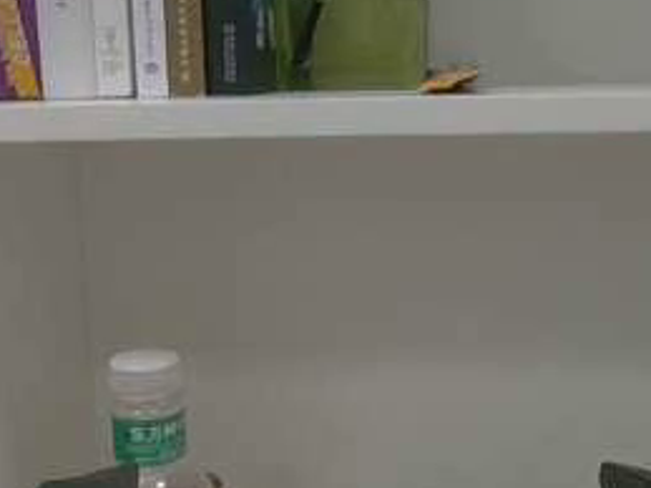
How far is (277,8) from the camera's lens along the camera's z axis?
57.6 cm

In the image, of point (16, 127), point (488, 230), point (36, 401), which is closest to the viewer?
point (16, 127)

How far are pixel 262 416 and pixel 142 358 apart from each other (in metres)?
0.230

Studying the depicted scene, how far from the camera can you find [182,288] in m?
0.742

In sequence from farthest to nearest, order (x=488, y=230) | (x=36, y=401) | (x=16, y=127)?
1. (x=488, y=230)
2. (x=36, y=401)
3. (x=16, y=127)

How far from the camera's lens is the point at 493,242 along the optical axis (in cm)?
71.9

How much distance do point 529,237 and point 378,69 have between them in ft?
0.672

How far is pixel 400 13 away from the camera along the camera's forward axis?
571 mm

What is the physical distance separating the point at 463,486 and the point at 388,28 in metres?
0.365

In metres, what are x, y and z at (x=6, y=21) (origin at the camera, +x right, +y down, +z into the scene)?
(-0.173, -0.120, 0.535)

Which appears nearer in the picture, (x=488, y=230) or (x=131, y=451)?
(x=131, y=451)

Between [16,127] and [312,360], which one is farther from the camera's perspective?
[312,360]

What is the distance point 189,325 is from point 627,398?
1.084ft

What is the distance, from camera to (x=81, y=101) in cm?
49.8

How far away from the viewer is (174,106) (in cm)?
48.1

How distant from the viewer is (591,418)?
738mm

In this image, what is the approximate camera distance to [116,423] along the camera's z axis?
539mm

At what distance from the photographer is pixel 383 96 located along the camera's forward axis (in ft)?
1.627

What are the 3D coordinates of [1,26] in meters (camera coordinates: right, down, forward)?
(-0.176, -0.118, 0.536)

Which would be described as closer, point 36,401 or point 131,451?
point 131,451

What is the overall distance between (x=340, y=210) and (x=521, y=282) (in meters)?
0.142

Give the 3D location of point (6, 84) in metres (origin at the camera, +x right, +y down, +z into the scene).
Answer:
(-0.175, -0.087, 0.542)

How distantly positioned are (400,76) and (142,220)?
0.252m
